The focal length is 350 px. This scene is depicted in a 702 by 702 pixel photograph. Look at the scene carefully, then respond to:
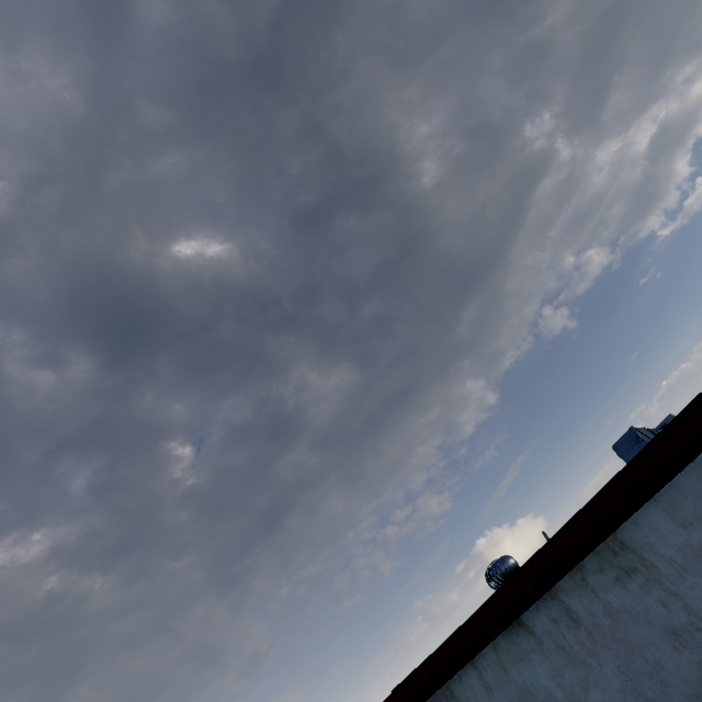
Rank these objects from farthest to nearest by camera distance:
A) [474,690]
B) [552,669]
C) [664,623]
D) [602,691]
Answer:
[474,690], [552,669], [602,691], [664,623]

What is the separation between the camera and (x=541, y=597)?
10.7ft

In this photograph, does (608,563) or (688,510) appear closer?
(688,510)

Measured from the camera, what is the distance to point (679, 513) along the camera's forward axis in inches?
107

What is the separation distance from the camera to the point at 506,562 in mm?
5711

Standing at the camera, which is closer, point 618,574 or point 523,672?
point 618,574

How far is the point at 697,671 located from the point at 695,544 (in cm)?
87

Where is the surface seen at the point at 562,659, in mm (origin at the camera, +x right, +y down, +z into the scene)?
(1868, 2732, 3105)

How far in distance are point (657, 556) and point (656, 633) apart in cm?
56

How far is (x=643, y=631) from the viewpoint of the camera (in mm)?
2760

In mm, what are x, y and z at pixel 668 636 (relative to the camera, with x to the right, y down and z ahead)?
(2401, 2161, 2654)

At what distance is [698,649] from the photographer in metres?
2.54

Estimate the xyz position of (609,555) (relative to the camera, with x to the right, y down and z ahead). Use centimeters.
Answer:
(220, 174, 299)

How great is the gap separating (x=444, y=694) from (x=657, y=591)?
2.54m

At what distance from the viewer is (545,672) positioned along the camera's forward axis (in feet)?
10.4

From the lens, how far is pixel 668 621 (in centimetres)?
267

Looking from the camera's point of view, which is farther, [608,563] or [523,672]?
[523,672]

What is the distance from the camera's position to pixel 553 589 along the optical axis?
324 cm

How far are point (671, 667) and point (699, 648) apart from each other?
26 cm

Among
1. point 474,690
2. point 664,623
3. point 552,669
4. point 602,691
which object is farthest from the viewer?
point 474,690

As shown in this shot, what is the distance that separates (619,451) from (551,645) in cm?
305

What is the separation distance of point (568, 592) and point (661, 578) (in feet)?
2.44

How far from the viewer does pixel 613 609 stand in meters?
2.91
